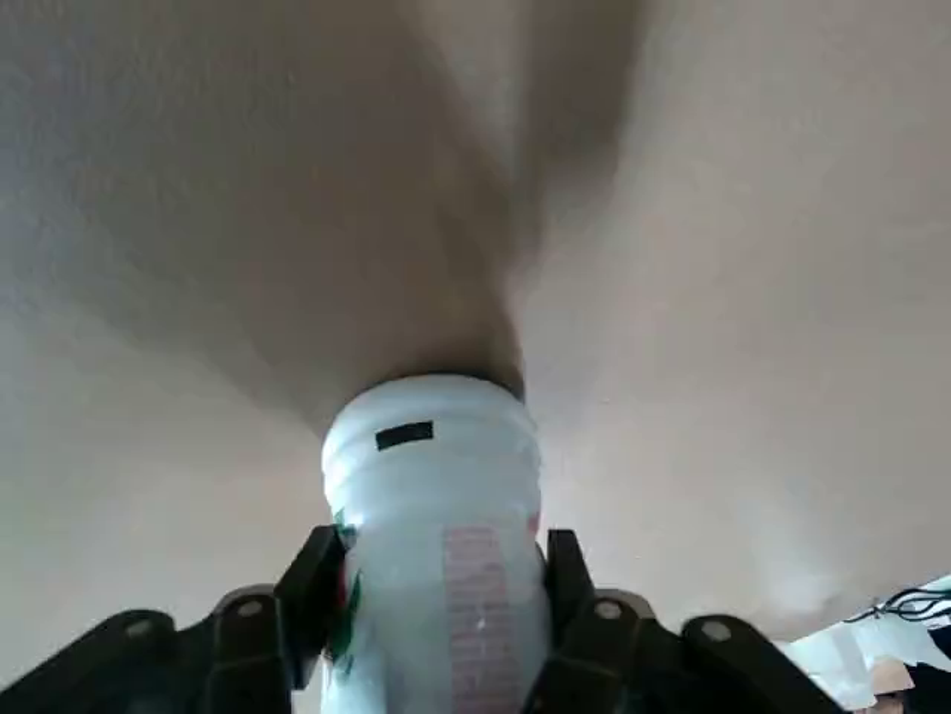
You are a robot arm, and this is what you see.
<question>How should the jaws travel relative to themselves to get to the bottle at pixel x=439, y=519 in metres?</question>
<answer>Left 0.000 m, then up 0.019 m, then back 0.024 m.</answer>
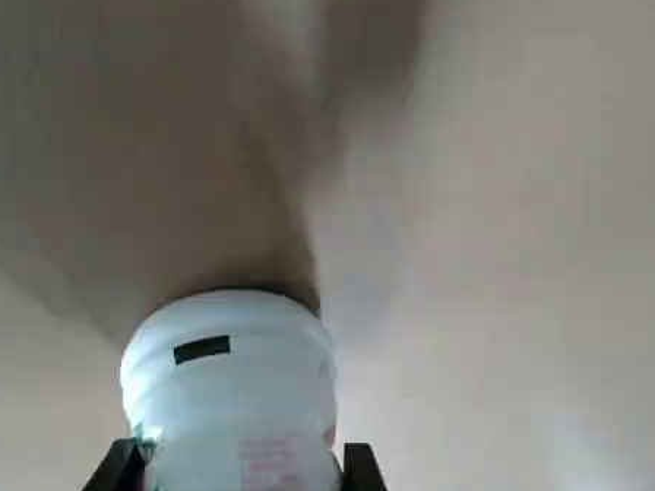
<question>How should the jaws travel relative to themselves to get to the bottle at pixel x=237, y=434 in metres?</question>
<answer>Left 0.000 m, then up 0.018 m, then back 0.023 m.</answer>
